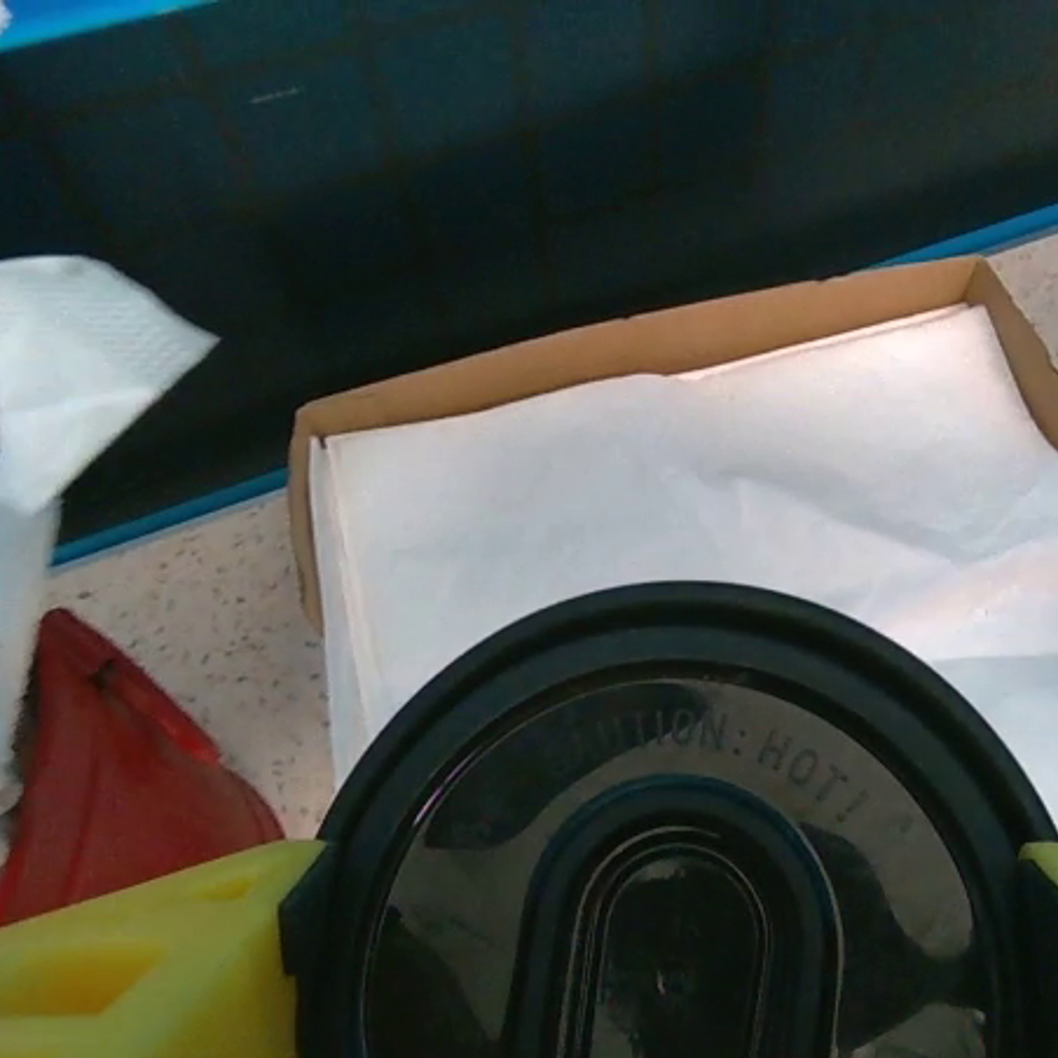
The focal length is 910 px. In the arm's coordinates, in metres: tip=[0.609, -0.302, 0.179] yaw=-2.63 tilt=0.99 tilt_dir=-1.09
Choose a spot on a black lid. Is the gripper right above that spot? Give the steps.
Black lid: at (672, 799)
Going straight down, the gripper lands at: (672, 895)
Gap right in the image ~ 0.000 m
Gap up in the image ~ 0.008 m
Image right, in the arm's axes = (cos(yaw), sin(yaw)) = (cos(-2.63), sin(-2.63)) = (-0.872, -0.490)
Image up, in the arm's axes = (-sin(yaw), cos(yaw)) = (0.490, -0.872)
Move = gap right * image right + gap up * image up = 0.000 * (-0.872, -0.490) + 0.008 * (0.490, -0.872) = (0.004, -0.007) m
Goal = tip + move = (0.609, -0.302) + (0.004, -0.007) = (0.613, -0.309) m
Distance to move = sqrt(0.004**2 + (-0.007)**2) = 0.008 m
Lined up (within 0.02 m)? 0.008 < 0.02, so yes
